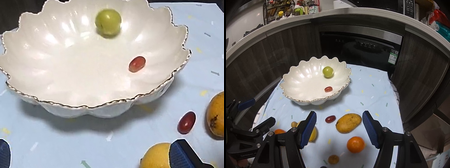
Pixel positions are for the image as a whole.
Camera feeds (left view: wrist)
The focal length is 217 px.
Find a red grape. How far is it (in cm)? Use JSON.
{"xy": [137, 64], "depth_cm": 32.1}
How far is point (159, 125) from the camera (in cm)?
26.3
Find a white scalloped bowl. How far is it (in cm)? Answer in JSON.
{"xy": [28, 68], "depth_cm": 33.3}
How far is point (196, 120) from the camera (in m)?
0.26
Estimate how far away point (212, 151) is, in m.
0.23
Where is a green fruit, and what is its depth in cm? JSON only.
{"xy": [108, 22], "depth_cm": 36.8}
